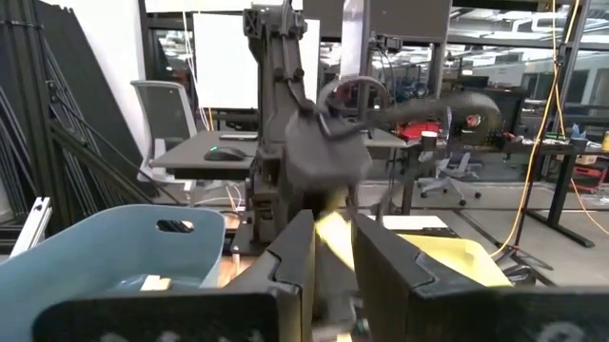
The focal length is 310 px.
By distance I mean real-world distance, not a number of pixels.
A straight line from the spot at pixel [146, 51] to the spot at pixel [523, 68] would be 4.17 metres long.
The spot at pixel [518, 197] is at a depth of 3.29 metres.
From where the picture was taken, the spot at pixel [142, 126] is about 3.07 metres away.
The distance separating the spot at pixel [142, 126] and the spot at pixel [518, 197] is roughly 4.00 metres.
The straight-line distance between the spot at pixel [493, 221] and the spot at pixel [439, 68] is 1.70 metres.
The estimated depth of the spot at pixel [493, 221] from the camera is 2.81 metres.
